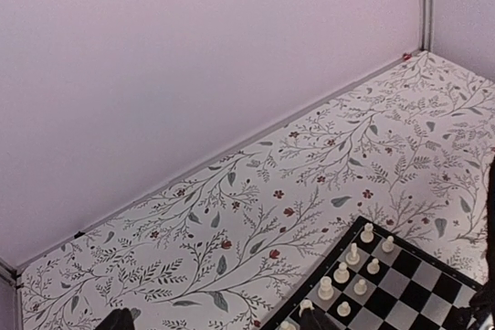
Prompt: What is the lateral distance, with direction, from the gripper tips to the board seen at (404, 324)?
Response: Right: 21.2 centimeters.

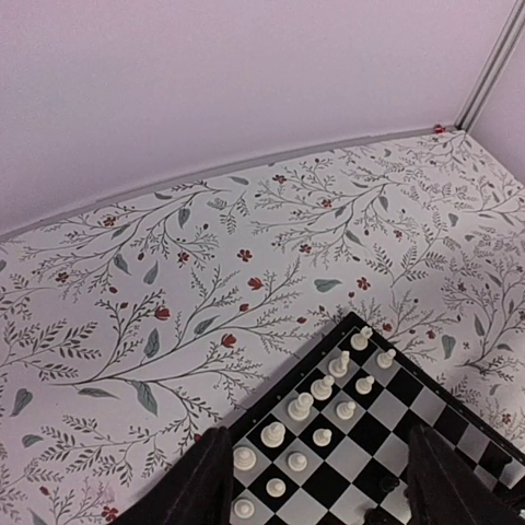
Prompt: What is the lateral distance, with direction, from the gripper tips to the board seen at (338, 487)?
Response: Right: 1.5 centimeters.

